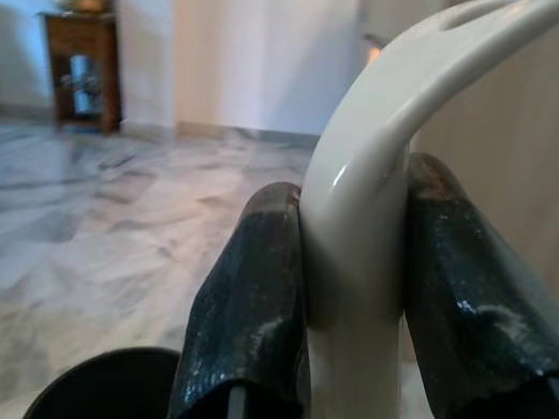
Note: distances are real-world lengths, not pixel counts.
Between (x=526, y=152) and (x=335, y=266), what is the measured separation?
0.91 meters

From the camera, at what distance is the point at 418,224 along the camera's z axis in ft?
0.23

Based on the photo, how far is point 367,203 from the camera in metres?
0.07

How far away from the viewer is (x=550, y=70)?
30.63 inches

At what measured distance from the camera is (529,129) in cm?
81.7

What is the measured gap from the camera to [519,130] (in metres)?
0.82

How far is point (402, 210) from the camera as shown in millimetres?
72

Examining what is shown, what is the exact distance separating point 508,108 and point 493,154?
91 mm

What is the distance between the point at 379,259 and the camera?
0.07 m

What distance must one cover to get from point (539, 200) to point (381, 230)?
3.134 feet

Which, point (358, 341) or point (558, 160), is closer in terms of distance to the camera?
point (358, 341)

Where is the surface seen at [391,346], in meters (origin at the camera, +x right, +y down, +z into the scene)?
(0.022, 0.027, 0.086)

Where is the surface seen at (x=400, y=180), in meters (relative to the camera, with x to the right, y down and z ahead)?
(0.020, -0.005, 0.070)

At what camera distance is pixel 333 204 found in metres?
0.07

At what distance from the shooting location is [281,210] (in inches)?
3.04

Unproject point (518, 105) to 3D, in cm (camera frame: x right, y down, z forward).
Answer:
(45.3, -19.7, 80.3)

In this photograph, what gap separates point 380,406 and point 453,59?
73mm
